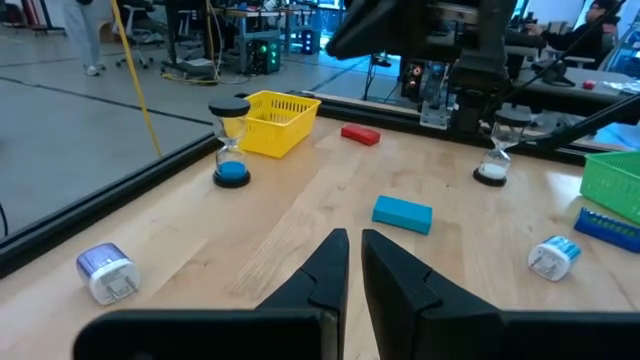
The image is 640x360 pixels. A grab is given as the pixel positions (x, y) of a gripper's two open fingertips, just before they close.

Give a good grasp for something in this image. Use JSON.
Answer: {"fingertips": [[365, 213], [436, 222]]}

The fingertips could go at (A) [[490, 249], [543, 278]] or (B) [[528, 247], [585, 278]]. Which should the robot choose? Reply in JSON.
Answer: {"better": "B", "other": "slips"}

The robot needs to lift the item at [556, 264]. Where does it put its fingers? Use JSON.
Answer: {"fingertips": [[527, 250], [581, 280]]}

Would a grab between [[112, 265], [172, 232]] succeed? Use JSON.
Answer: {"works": false, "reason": "finger_hits_object"}

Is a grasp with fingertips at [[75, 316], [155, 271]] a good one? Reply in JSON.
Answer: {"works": true}

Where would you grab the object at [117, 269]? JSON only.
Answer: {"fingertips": [[70, 301], [143, 264]]}

